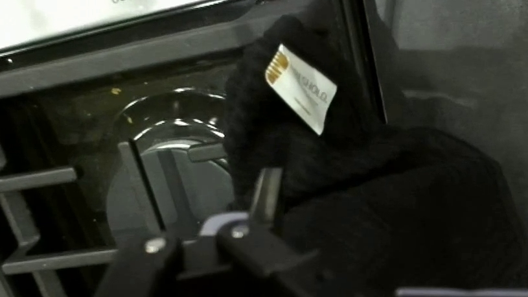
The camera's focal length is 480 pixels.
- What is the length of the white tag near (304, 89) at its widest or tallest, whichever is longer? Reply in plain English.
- It's about 3.7 cm long.
